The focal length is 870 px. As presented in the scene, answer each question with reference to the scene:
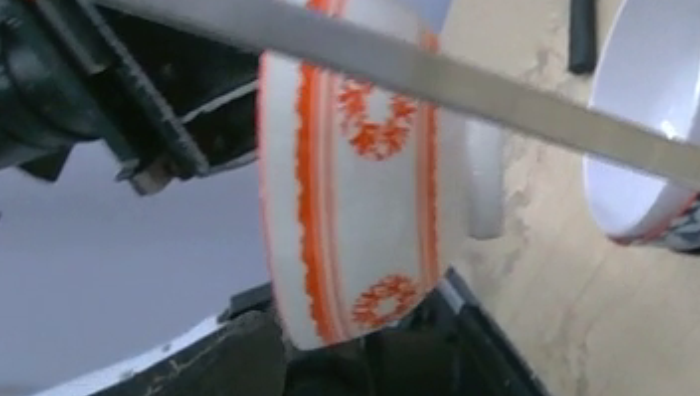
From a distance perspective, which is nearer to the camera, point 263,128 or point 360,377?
point 263,128

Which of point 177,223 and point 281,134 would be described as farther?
point 177,223

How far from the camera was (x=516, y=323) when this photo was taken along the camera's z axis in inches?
21.39

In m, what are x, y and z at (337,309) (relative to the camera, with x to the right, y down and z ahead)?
(-0.003, 0.031, 0.243)

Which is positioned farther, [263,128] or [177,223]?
[177,223]

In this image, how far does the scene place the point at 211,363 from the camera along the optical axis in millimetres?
125

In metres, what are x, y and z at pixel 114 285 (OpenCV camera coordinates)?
(-0.200, 0.078, 0.818)

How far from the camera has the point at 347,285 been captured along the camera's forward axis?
237 millimetres

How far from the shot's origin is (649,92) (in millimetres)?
349

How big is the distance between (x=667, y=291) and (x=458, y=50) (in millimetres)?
343

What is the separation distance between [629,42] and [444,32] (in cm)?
39.7

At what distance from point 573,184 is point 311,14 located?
372mm

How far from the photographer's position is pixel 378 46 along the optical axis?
0.169 m

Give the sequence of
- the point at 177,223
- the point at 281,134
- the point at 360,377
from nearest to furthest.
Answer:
the point at 281,134 → the point at 360,377 → the point at 177,223

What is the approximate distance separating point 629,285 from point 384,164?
0.853 feet

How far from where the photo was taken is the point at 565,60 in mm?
548

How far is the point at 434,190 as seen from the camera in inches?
9.30

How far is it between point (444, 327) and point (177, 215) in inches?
11.96

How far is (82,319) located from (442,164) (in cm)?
64.9

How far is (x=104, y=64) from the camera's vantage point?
0.316 m

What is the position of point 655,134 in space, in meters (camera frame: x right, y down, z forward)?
(0.071, -0.015, 0.193)

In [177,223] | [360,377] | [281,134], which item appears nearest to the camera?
[281,134]

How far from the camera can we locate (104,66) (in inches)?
12.44
